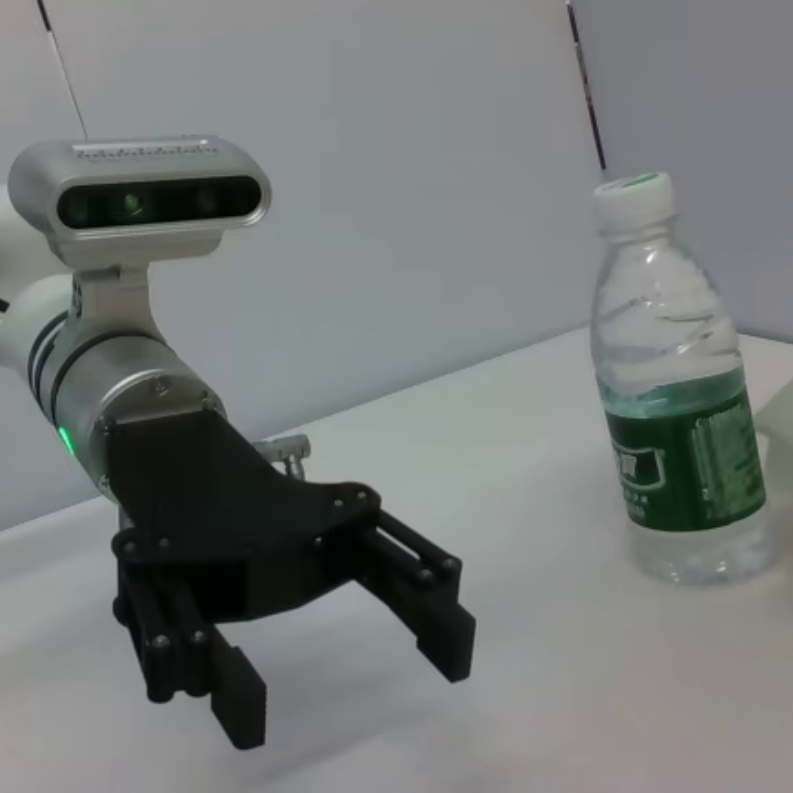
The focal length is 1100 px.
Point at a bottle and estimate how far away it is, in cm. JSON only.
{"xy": [668, 361], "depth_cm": 46.0}
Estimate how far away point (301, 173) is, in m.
0.852
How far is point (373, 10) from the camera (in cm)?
84.4
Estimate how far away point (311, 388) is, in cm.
88.6
